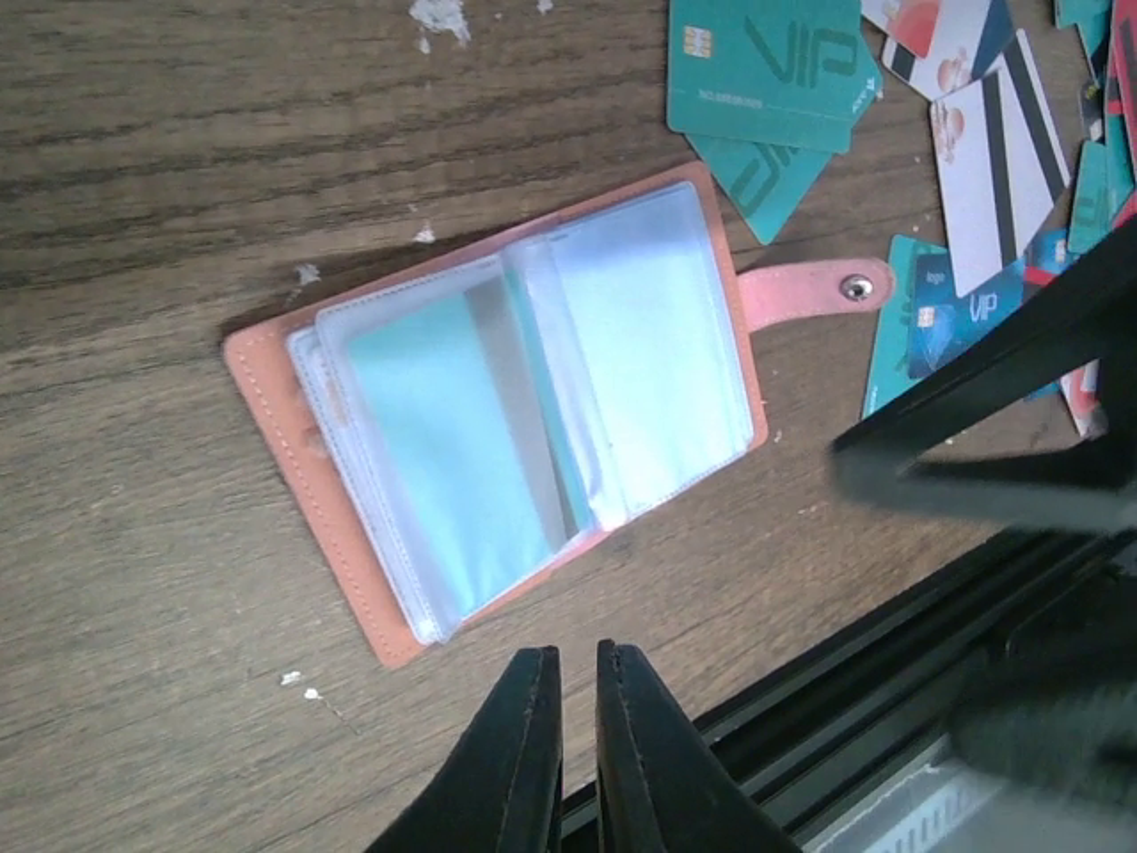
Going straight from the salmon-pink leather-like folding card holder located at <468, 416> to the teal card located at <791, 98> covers 16 cm.
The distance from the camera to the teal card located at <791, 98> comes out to 24 cm.
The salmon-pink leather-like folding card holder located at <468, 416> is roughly 10 cm across.
